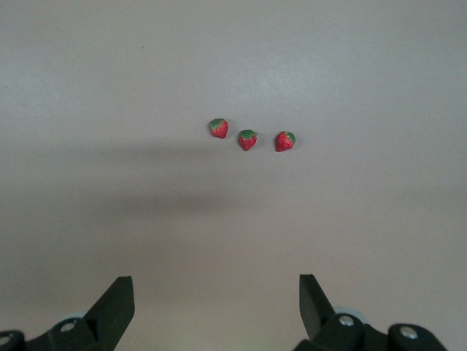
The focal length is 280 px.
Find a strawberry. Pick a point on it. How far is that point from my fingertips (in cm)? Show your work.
Where the fingertips would meet: pixel (216, 279), depth ≈ 16.4 cm
Strawberry: pixel (246, 137), depth ≈ 48.3 cm
Forward = object depth − fingertip depth = 48.3 − 16.4 = 31.9 cm
Right of the fingertips ≈ 3.1 cm
Down from the fingertips ≈ -12.7 cm
Straight-line distance = √(forward² + right² + down²) = √(31.9² + 3.1² + (-12.7)²) = 34.5 cm
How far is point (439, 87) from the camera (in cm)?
47.9
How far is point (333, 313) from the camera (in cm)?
11.5
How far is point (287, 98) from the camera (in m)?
0.487
